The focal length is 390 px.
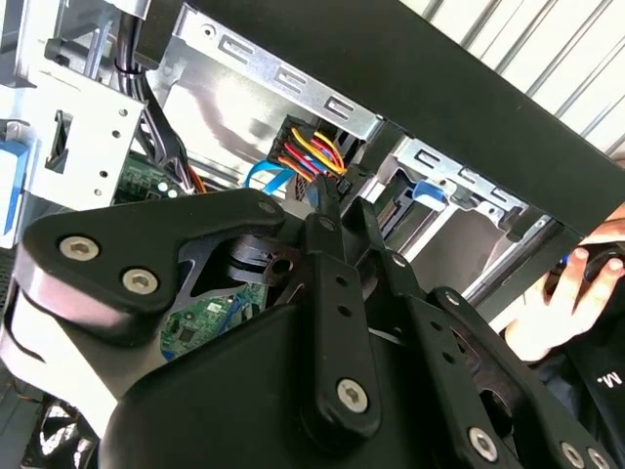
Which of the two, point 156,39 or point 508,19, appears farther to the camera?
point 508,19

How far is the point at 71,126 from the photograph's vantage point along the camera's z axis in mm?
152

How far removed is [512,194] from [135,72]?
180mm

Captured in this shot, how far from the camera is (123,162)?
0.538ft

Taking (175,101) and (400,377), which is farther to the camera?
(175,101)

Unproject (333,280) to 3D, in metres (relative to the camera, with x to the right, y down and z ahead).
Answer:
(0.005, 0.012, 0.095)

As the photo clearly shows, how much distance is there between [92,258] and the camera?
2.80 inches

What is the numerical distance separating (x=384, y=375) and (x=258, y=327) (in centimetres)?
3.0

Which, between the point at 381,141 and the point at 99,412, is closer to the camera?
the point at 99,412

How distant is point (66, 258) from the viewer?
0.068m

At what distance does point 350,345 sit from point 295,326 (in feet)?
0.049

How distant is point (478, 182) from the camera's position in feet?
0.587

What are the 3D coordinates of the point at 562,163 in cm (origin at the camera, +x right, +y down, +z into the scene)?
(11.3, -3.1, 17.3)

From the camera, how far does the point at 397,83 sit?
0.145 meters

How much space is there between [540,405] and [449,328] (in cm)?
2.7

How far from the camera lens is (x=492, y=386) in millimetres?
105

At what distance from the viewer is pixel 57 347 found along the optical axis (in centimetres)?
6.9

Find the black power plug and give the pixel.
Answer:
[289,135]
